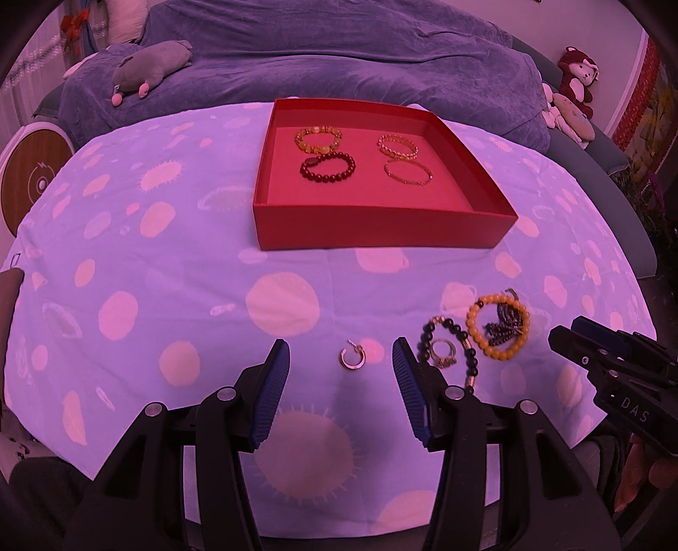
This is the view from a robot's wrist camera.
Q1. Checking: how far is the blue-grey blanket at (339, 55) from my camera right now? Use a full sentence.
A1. Relative to the camera, the blue-grey blanket at (339, 55) sits at a depth of 85.6 centimeters.

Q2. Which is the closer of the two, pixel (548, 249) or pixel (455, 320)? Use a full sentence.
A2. Of pixel (548, 249) and pixel (455, 320), the lower depth value goes to pixel (455, 320).

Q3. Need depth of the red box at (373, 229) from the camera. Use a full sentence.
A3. Seen from the camera, the red box at (373, 229) lies at a depth of 20.3 centimeters.

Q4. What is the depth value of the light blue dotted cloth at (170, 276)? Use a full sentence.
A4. The depth of the light blue dotted cloth at (170, 276) is 18.5 centimeters.

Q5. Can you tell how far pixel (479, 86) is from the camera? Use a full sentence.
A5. Seen from the camera, pixel (479, 86) lies at a depth of 82.6 centimeters.

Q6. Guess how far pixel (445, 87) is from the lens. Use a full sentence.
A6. In this image, the depth of pixel (445, 87) is roughly 77.6 centimeters.

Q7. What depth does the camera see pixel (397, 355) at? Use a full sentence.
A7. Pixel (397, 355) has a depth from the camera of 11.5 centimeters.

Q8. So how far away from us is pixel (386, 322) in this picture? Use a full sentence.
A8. The photo places pixel (386, 322) at a depth of 18.9 centimeters.

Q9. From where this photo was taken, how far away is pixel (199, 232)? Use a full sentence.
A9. The depth of pixel (199, 232) is 21.2 centimeters.

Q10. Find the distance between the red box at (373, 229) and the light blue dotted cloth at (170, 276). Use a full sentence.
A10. The estimated distance from the light blue dotted cloth at (170, 276) to the red box at (373, 229) is 17.3 centimeters.

